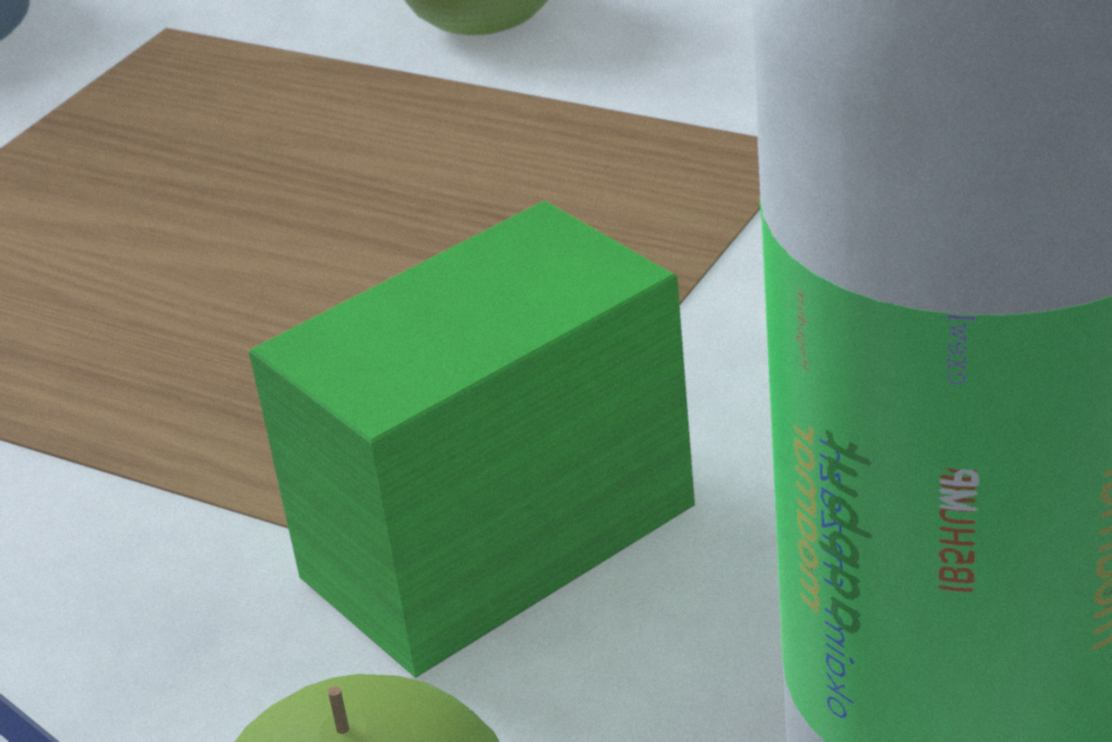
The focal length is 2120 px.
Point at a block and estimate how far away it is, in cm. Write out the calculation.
Location: (479, 430)
Edges: (290, 535), (681, 336)
Apparent size = √((681 − 290)² + (535 − 336)²) = 439 px
True size ≈ 10.6 cm
Distance = focal length × true size ÷ apparent size = 2120 × 10.6 ÷ 439 = 51.2 cm
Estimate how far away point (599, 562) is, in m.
0.519
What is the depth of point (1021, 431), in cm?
34.7
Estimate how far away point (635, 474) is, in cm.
51.4
